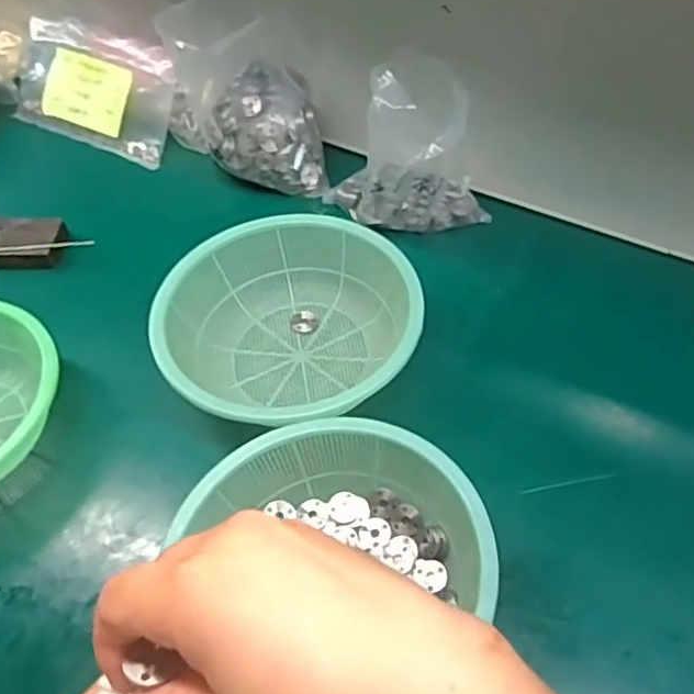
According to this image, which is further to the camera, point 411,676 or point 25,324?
point 25,324

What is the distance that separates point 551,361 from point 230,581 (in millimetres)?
368

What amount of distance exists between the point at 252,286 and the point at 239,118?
166 mm

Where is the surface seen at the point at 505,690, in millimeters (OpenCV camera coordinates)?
(51, 109, 205)

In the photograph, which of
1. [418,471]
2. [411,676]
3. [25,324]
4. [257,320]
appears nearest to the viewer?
[411,676]

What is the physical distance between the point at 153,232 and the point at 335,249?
0.605ft

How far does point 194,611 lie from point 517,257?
0.446 metres

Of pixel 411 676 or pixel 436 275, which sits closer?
pixel 411 676

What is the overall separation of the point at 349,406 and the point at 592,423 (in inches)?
7.29

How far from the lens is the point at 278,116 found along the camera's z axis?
2.052 ft

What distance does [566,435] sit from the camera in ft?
1.596

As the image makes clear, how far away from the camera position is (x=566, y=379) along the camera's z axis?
510 millimetres

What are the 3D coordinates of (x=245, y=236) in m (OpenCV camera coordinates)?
(-0.076, -0.087, 0.555)

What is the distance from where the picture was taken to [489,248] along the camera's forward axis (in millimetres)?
593

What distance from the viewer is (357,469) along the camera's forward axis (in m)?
0.450

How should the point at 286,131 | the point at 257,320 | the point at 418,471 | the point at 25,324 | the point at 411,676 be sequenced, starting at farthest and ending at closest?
1. the point at 286,131
2. the point at 257,320
3. the point at 25,324
4. the point at 418,471
5. the point at 411,676

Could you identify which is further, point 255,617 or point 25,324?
point 25,324

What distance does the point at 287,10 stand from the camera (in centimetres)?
65.2

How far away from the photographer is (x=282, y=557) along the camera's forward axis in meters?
0.225

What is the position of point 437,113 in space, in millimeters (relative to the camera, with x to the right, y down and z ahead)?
(80, -196, 567)

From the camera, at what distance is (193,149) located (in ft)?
2.309

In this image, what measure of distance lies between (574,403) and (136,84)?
1.698ft

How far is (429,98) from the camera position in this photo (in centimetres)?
56.8
